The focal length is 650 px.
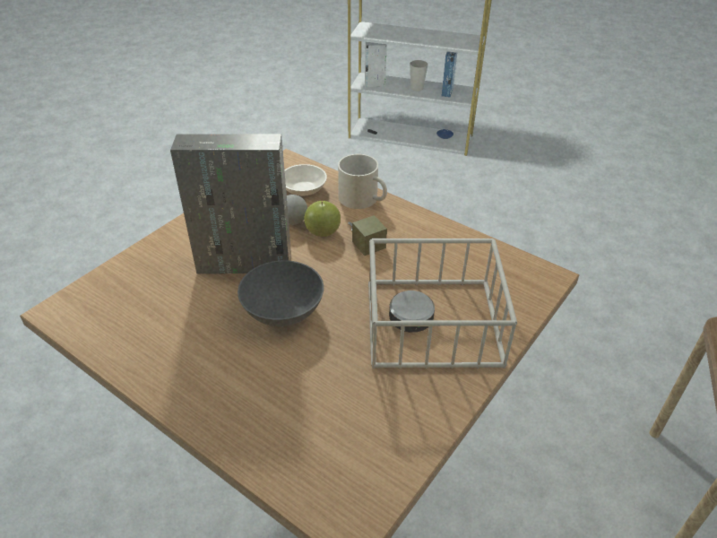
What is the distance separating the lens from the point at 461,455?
1787 mm

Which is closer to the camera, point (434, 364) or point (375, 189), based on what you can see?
point (434, 364)

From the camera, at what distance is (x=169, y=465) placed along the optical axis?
175.7 cm

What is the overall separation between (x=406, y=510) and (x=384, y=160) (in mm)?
2123

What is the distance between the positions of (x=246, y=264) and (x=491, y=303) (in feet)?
1.621

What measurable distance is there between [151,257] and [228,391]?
0.408m

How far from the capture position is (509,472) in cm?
174.9

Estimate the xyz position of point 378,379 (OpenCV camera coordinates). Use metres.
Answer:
(0.035, 0.192, 1.126)

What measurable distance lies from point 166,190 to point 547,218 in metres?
1.573

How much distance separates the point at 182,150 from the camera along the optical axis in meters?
1.131

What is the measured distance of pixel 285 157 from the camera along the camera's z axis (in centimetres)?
165.8

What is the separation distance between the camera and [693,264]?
2.395 m

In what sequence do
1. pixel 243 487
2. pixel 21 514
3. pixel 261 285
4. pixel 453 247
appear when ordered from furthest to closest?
pixel 21 514 → pixel 453 247 → pixel 261 285 → pixel 243 487

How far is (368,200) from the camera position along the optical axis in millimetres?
1488

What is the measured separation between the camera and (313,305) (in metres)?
1.230

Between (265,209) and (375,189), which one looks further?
(375,189)

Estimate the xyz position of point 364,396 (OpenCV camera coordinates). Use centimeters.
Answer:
(1.0, 21.7, 109.8)
